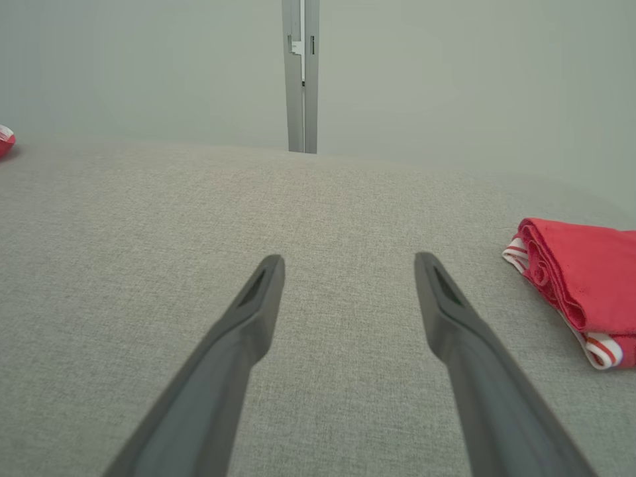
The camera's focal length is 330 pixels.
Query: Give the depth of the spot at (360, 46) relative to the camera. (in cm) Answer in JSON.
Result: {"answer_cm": 69.3}
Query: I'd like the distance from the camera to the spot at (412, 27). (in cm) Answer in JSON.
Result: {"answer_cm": 65.4}
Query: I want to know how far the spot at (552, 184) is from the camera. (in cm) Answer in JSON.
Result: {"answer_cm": 45.1}
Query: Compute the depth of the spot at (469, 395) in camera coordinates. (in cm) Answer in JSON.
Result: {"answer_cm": 6.7}
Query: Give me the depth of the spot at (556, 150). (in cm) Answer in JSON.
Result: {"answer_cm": 73.1}
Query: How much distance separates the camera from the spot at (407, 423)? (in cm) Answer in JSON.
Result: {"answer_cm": 18.2}
